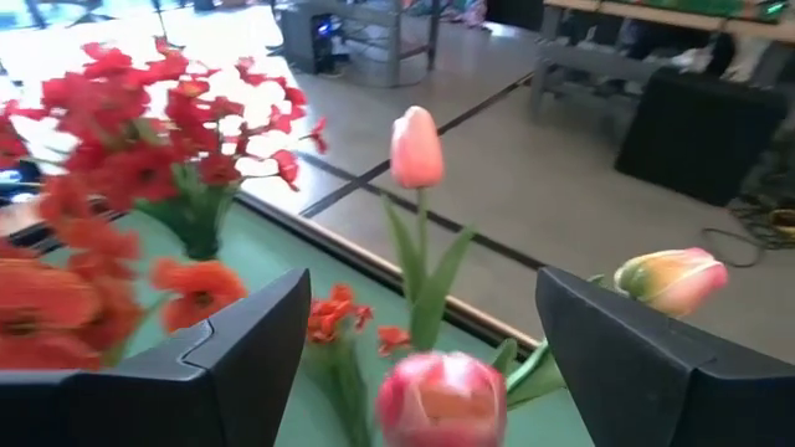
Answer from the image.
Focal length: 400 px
| the orange-red flower at pixel (208,287) left/right of gripper | Left. |
| gripper approach offset of the orange-red flower at pixel (208,287) | 3.8 centimetres. |
